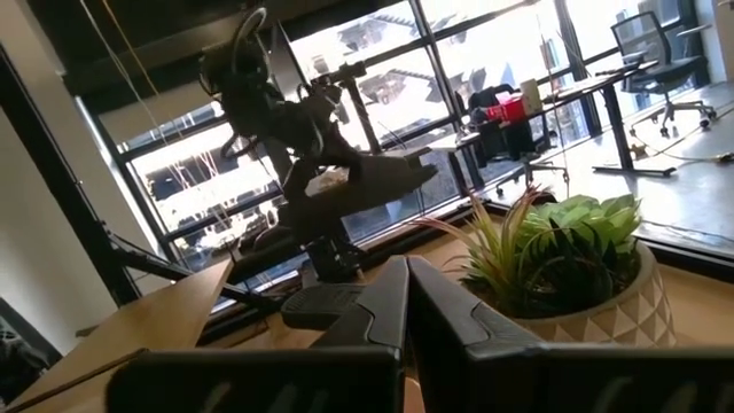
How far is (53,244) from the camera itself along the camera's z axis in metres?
2.919

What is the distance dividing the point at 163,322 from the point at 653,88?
4.371 metres

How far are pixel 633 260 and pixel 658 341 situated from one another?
4.9 cm

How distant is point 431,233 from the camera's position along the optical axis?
82.2 cm

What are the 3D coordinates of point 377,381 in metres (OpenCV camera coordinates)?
(0.000, 0.016, 0.035)

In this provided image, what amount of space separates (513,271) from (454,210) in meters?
0.664

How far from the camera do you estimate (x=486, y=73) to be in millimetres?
3563

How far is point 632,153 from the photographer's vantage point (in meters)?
3.330

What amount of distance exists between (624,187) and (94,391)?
3.539 metres

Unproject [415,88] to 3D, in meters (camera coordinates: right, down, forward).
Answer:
(0.394, -1.124, 3.537)

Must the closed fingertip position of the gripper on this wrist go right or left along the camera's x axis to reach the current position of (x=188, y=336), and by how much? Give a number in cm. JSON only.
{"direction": "left", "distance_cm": 19.2}

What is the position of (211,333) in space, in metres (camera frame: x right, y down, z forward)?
(-0.308, 0.239, 0.699)

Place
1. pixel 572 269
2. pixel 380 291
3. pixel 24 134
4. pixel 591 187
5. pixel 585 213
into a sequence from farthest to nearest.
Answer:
pixel 591 187 > pixel 24 134 > pixel 585 213 > pixel 572 269 > pixel 380 291

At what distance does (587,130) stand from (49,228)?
4781 mm

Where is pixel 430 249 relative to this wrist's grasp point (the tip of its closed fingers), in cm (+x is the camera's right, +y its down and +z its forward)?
(10.1, 6.6, 63.1)

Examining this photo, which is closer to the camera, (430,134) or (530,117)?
(530,117)

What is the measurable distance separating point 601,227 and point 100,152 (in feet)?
12.813

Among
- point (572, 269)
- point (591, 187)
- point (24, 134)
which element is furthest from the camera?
point (591, 187)

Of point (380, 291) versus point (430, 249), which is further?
point (430, 249)

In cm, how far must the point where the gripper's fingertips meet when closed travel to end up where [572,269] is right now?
15.2

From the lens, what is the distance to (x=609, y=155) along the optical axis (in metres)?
3.486

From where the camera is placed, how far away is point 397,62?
11.481 feet

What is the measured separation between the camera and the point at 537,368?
0.037 m

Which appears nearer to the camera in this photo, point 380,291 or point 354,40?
point 380,291

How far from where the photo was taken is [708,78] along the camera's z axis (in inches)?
143.23

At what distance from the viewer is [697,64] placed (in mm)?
3523

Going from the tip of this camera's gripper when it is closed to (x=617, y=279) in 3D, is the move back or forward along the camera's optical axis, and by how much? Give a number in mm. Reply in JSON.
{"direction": "forward", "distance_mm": 112}
